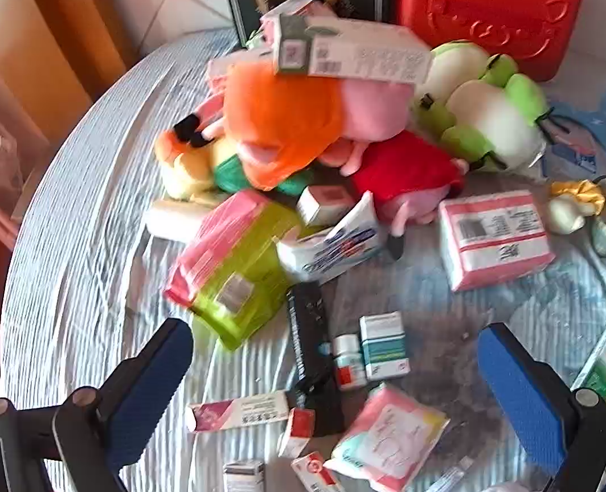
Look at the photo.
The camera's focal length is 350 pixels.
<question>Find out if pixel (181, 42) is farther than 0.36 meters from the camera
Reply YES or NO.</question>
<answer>YES</answer>
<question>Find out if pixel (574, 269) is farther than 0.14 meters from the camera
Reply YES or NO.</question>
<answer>YES</answer>
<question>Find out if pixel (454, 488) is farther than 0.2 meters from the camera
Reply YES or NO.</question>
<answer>YES</answer>
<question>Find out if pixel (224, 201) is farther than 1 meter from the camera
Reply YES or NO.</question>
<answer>NO</answer>
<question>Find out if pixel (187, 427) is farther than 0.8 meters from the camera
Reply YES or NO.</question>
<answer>NO</answer>
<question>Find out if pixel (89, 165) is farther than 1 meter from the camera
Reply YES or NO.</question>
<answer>NO</answer>
